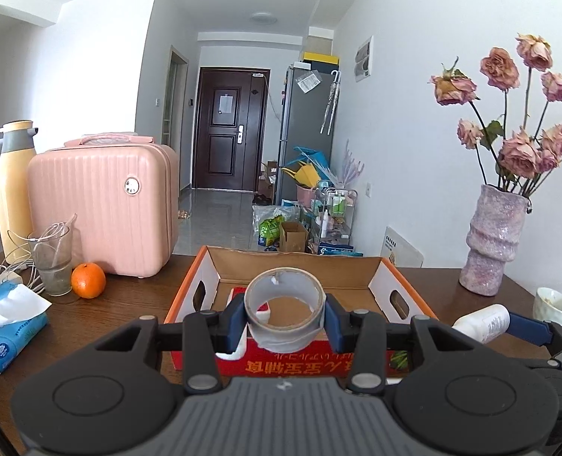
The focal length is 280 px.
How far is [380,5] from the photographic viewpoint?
1.515 meters

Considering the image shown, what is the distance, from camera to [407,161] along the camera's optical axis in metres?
1.320

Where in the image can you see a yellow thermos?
(13, 184)

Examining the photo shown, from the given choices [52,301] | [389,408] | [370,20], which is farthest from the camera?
[370,20]

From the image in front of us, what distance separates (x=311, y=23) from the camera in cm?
289.3

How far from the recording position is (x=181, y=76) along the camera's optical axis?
11.277 ft

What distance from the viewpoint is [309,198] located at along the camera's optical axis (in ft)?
8.305

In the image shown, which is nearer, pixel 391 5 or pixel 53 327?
pixel 53 327

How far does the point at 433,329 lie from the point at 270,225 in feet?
8.146

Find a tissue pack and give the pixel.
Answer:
(13, 323)

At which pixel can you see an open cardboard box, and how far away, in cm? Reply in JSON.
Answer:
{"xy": [343, 272], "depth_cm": 49.9}

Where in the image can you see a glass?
[54, 259]

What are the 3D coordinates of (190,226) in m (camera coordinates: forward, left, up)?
(2.975, 0.998, 0.022)

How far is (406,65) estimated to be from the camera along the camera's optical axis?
1273 millimetres

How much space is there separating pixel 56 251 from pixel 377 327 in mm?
509

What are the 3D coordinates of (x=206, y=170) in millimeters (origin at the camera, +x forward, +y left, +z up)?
(4574, 1259, 977)

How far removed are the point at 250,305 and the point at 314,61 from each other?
322.2cm

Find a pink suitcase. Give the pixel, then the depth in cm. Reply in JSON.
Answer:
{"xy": [103, 203], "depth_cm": 39.8}

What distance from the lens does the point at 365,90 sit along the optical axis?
6.280 ft

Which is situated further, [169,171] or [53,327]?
[169,171]

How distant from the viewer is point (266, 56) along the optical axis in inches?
155.76

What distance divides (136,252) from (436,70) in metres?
1.348
